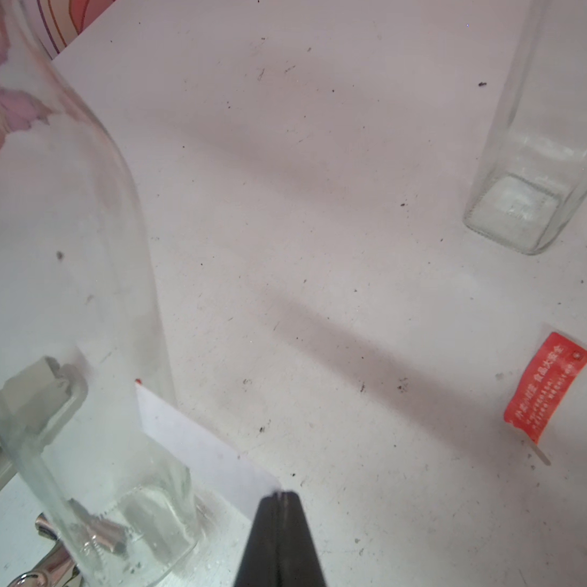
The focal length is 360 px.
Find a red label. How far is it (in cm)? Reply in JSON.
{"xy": [559, 361], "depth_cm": 19.8}
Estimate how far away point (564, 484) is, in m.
0.180
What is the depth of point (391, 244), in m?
0.257
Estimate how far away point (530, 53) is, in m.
0.165
